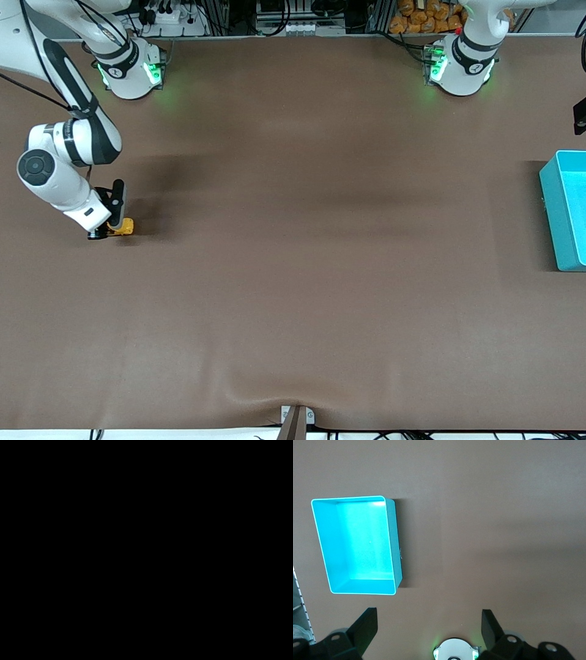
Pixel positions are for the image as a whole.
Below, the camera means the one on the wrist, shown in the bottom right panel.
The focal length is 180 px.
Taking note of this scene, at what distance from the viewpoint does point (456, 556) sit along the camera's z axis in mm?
642

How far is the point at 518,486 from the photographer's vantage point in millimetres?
561

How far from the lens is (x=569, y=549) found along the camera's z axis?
0.594 metres

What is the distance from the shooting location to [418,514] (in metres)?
0.616

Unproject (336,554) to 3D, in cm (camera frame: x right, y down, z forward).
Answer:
(-38.2, 1.0, 64.6)

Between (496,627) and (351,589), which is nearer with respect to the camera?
(496,627)

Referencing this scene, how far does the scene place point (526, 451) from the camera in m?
0.534

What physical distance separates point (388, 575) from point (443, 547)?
0.242 meters

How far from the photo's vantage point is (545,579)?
0.631 metres

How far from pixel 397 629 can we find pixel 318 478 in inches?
25.70

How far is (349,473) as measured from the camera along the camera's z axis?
0.604 m

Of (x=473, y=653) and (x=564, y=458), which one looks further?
(x=473, y=653)

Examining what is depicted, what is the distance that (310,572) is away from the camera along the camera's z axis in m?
0.723

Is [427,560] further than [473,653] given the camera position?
No

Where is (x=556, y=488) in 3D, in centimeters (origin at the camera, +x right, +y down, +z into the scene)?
(36.3, -19.9, 55.1)

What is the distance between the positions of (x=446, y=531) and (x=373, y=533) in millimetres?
269

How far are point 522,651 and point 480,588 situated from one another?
0.583 metres
